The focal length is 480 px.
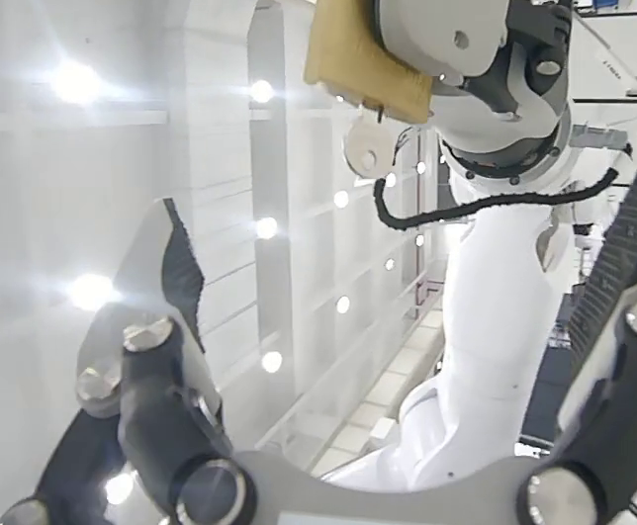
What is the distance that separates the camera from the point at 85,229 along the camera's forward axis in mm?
4328

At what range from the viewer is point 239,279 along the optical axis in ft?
17.326

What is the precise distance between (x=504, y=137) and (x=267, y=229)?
5406 mm

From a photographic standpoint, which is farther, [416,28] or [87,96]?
[87,96]

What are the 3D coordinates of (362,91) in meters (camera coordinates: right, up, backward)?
(0.013, 0.047, -0.124)

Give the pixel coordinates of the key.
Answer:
(369, 146)

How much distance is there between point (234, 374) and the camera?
17.957ft

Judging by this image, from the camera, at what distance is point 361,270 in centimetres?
695.6

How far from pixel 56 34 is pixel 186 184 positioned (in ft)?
5.403

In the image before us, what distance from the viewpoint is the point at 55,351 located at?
449.8 centimetres

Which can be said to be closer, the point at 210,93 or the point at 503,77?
the point at 503,77

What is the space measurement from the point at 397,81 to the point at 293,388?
6.425m

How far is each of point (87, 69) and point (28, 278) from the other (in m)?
1.791

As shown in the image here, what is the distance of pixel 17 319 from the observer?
4128 mm

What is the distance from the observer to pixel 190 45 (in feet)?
13.702

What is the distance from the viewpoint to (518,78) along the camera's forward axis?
0.154 m

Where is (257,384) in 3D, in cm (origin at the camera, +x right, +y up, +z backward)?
(-63.5, -136.7, -583.1)

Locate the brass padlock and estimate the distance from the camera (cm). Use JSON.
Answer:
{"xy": [365, 38], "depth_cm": 12.0}

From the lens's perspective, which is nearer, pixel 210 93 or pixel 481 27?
pixel 481 27
